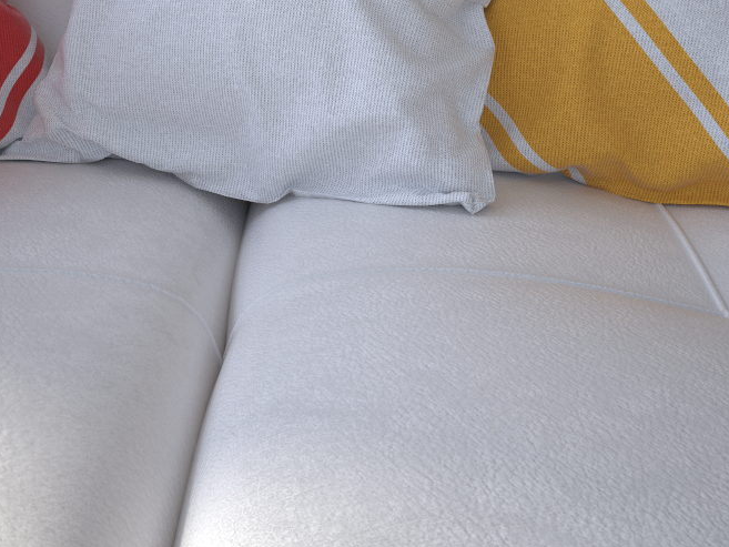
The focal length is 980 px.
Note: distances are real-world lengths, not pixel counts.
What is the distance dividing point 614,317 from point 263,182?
0.40m

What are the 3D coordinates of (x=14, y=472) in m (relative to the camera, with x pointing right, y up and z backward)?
(-0.19, -0.11, -0.53)

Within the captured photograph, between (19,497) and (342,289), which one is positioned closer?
(19,497)

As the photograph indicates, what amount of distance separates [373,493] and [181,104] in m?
0.57

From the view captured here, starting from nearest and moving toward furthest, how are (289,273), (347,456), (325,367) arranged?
(347,456) < (325,367) < (289,273)

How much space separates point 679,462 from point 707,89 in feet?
1.60

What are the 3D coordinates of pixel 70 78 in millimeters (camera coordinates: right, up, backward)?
(-299, 199, -985)

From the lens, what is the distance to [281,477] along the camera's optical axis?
21.2 inches

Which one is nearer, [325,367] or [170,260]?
[325,367]

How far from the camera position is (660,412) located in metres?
0.60

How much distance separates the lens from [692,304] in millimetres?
827

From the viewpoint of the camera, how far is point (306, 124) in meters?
0.93

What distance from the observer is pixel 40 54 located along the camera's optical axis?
3.49ft

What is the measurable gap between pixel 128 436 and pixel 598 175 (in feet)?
1.89

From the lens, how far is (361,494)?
517 mm

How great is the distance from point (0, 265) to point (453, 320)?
1.22 feet

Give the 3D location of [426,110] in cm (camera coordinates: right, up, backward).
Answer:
(6, 15, -91)

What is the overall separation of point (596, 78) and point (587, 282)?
24 centimetres

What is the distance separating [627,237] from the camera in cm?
90

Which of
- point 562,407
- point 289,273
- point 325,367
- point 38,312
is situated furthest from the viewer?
point 289,273

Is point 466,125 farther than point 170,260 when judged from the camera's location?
Yes

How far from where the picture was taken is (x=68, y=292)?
751 millimetres

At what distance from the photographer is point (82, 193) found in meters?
0.94
